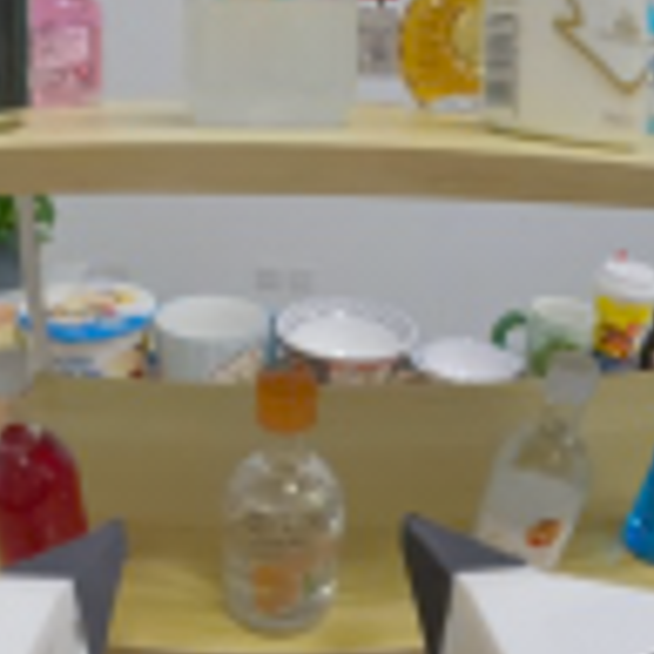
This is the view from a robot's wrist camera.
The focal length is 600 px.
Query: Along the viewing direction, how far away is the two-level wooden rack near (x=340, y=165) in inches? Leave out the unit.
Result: 4.7
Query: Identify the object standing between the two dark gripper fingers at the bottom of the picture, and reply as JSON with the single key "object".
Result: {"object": "clear bottle"}
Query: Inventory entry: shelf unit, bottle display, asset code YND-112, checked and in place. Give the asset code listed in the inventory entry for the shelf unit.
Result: YND-112
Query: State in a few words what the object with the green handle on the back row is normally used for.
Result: Holding drinks
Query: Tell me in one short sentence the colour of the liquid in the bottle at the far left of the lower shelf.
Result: The liquid is red.
